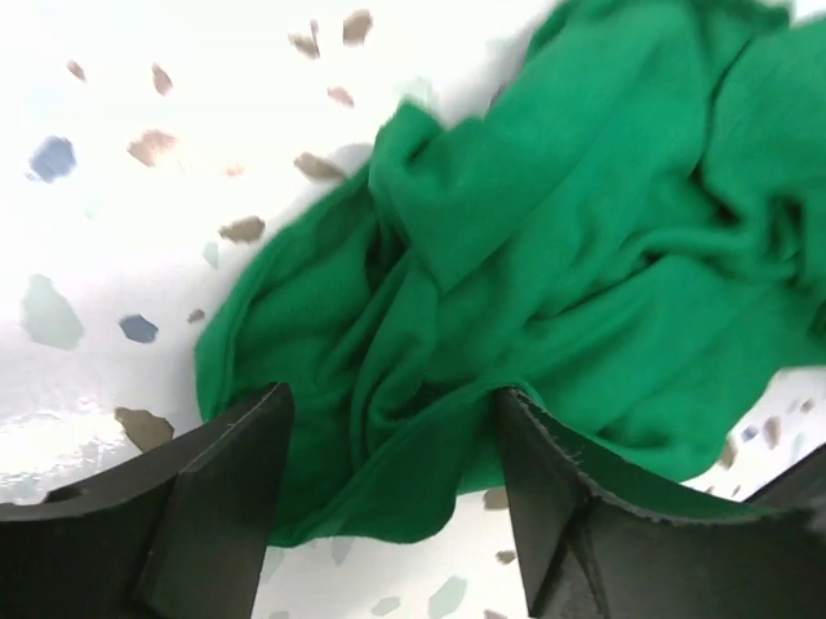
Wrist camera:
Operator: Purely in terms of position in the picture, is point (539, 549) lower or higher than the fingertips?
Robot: In the picture, point (539, 549) appears lower than the fingertips.
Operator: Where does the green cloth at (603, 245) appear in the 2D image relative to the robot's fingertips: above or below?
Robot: The green cloth at (603, 245) appears above the robot's fingertips in the 2D image.
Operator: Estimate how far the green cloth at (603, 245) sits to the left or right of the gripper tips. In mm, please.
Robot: 68 millimetres to the right, more or less.
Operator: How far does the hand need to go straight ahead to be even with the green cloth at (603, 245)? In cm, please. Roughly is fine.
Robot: It's 5 centimetres.
